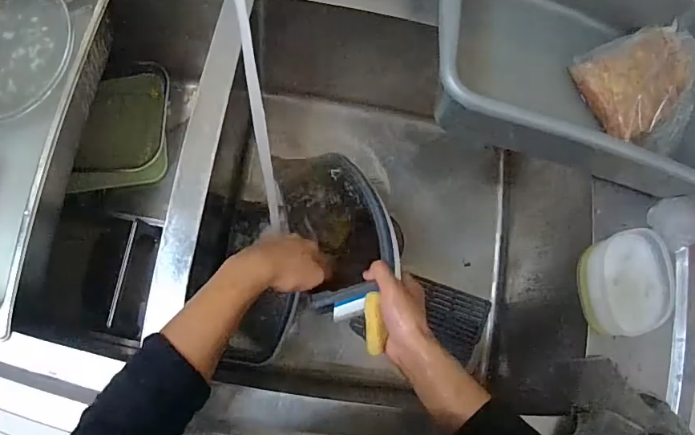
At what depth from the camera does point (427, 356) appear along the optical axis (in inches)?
18.97

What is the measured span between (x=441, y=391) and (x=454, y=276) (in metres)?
0.45

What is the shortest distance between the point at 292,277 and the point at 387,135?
1.661 feet

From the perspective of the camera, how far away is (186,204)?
53.4 centimetres

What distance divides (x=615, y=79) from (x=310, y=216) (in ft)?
1.62

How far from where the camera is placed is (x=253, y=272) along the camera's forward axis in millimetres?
459

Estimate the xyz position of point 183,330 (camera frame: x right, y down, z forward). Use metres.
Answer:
(-0.140, 0.098, 0.399)

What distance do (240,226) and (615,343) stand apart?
61.9cm

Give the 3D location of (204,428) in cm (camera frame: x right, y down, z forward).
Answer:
(-14.3, 21.7, 45.6)

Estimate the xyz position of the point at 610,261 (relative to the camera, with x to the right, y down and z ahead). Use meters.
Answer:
(0.348, 0.057, 0.579)

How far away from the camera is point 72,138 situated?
2.025 ft

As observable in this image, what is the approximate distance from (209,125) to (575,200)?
1.717 feet

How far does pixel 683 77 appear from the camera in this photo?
0.60m

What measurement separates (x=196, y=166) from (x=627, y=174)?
1.983 ft

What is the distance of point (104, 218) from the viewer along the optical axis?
783 millimetres

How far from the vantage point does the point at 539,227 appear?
30.72 inches

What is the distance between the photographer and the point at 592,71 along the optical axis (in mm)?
637

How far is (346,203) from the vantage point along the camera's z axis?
70.3 cm
